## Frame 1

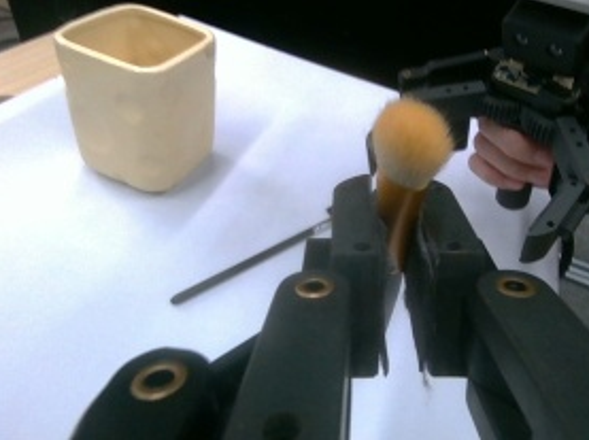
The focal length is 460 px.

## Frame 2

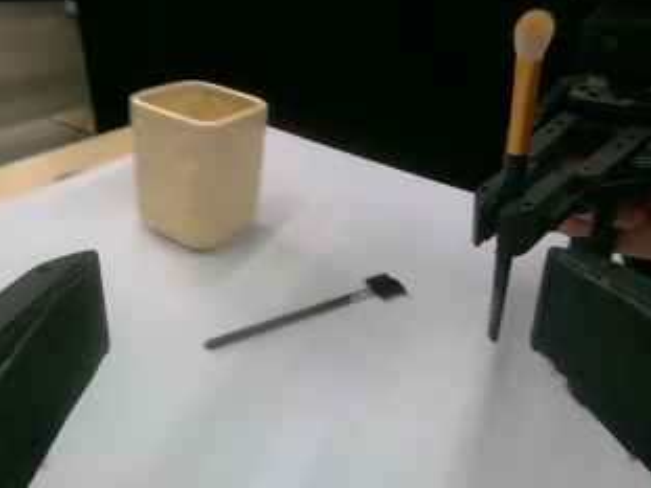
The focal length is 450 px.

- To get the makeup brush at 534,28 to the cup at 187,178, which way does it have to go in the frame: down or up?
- down
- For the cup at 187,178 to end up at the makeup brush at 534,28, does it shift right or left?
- right
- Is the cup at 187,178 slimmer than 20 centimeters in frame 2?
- yes
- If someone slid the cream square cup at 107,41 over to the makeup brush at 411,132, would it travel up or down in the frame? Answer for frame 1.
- down
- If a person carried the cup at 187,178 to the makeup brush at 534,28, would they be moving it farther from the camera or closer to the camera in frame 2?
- closer
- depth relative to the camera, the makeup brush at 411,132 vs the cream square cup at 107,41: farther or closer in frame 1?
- closer
